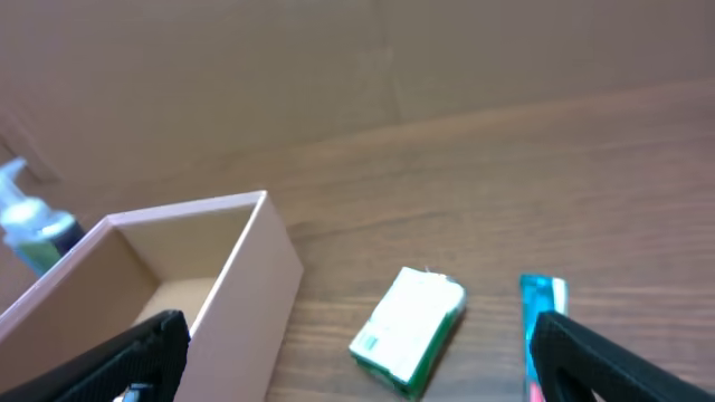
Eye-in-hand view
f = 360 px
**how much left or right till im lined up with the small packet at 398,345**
31 millimetres to the right

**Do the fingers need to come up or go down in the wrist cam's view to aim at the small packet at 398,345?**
down

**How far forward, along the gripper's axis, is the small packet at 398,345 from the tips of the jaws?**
121 millimetres

